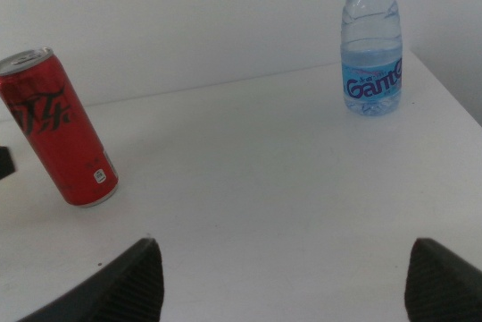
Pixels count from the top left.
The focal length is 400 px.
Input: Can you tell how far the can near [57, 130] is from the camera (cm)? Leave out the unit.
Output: 36.6
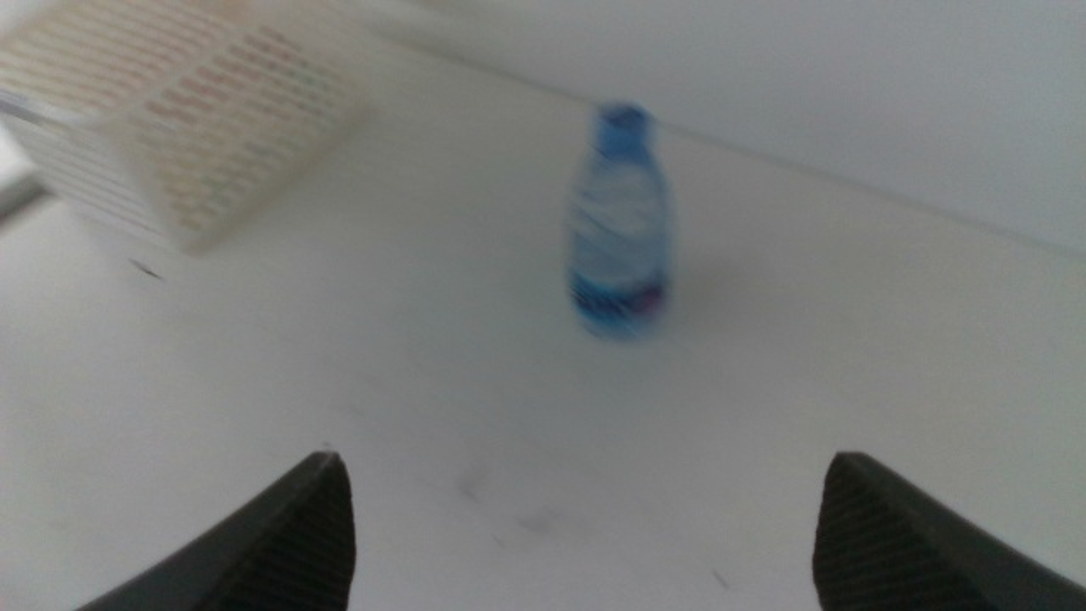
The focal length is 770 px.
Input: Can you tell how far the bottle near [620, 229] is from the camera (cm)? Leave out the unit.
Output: 44.8
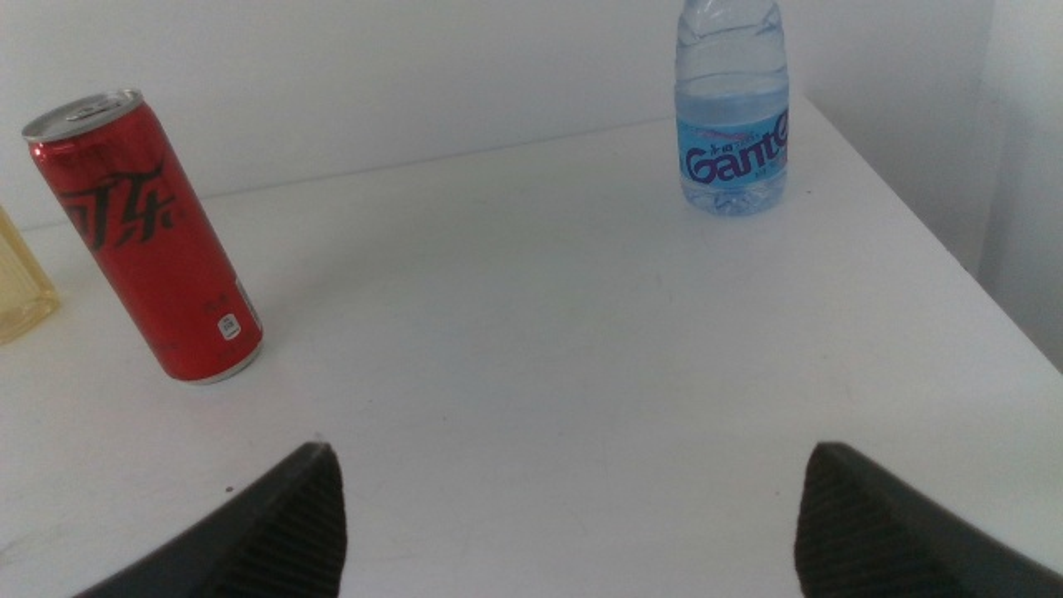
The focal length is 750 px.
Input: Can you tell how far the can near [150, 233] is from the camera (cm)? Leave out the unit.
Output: 36.7
